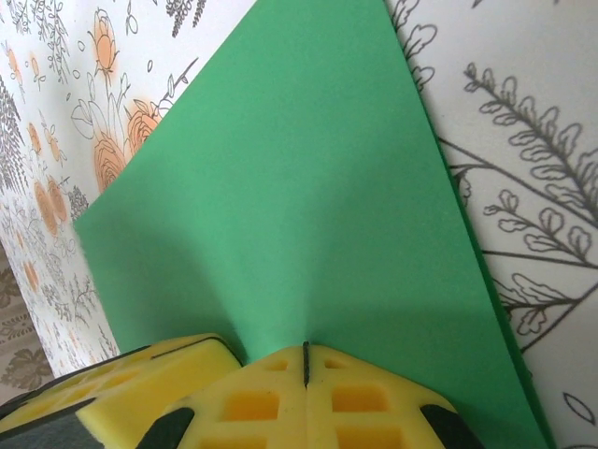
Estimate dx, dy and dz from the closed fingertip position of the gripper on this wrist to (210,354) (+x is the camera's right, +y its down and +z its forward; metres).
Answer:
(-0.028, 0.004, 0.016)

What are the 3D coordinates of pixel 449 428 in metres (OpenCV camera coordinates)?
(0.023, 0.032, 0.056)

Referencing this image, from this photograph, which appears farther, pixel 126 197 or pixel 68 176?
pixel 68 176

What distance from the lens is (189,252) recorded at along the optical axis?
121 mm

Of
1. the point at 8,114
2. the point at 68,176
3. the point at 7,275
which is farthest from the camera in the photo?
the point at 7,275

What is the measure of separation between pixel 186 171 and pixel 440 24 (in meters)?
0.079

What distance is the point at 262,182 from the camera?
0.281ft

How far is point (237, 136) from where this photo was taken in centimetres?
8.7

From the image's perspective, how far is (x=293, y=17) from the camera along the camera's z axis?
68 millimetres

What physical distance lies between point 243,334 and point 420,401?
0.203 ft

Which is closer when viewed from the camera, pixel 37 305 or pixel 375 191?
pixel 375 191

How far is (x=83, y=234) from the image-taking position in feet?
0.642

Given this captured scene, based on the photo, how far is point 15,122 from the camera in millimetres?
247

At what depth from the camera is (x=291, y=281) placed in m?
0.088

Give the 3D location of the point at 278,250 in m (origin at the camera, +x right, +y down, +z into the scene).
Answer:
(-0.005, 0.006, 0.088)

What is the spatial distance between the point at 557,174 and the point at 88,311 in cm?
28.9

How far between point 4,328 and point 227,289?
655 mm

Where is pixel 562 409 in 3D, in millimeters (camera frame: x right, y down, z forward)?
(40, 28, 55)

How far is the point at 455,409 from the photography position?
66mm

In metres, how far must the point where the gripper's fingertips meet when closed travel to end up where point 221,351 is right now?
0.032

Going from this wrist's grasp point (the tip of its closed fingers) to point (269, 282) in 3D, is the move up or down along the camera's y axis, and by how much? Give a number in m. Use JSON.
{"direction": "up", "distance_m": 0.020}

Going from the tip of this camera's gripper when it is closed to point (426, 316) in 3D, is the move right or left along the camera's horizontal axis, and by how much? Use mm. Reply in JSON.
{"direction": "right", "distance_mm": 21}

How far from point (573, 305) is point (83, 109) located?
0.179m

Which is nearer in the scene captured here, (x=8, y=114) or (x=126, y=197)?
(x=126, y=197)

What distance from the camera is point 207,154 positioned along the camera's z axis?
0.098 m

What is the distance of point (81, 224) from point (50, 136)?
2.09 inches

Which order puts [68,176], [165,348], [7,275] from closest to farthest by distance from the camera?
[165,348] < [68,176] < [7,275]
